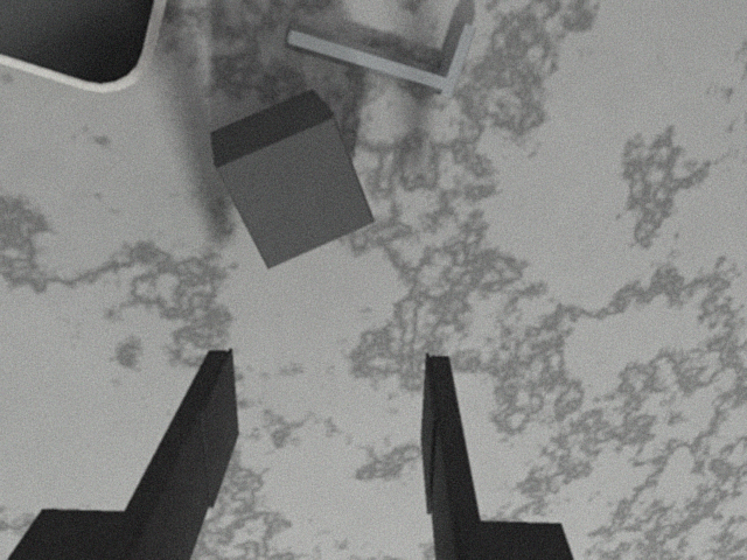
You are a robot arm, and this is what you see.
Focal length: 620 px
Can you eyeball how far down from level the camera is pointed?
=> about 58°
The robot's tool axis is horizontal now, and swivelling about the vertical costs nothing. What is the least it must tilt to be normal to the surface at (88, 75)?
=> about 88°
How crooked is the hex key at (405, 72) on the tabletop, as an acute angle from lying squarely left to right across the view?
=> about 18°
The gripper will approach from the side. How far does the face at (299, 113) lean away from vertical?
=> about 0°
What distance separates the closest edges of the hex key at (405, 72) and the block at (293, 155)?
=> about 0.7 cm
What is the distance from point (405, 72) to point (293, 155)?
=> about 3.7 cm
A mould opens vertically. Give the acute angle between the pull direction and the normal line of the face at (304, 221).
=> about 0°
